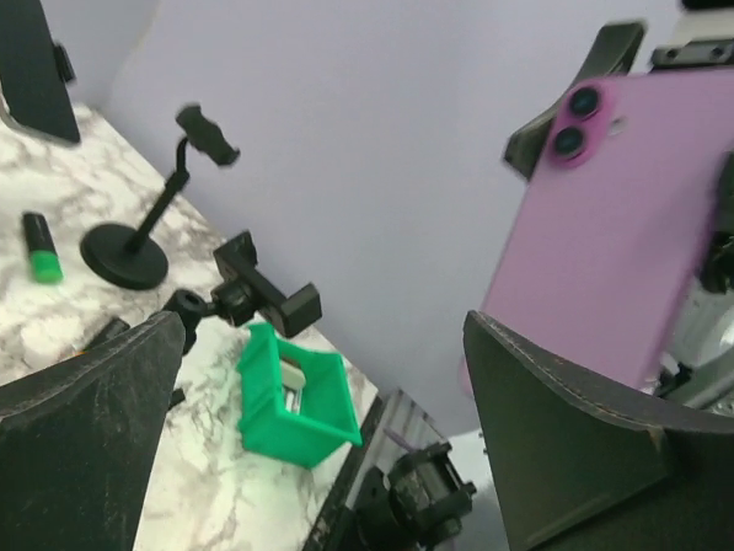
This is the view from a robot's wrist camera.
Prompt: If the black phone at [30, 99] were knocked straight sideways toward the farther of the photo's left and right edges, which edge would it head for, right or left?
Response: Right.

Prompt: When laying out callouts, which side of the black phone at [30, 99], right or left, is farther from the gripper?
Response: Left.

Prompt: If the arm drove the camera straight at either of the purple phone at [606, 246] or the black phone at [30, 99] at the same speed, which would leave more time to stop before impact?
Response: The black phone.

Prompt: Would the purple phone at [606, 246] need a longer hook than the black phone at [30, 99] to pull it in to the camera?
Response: No.

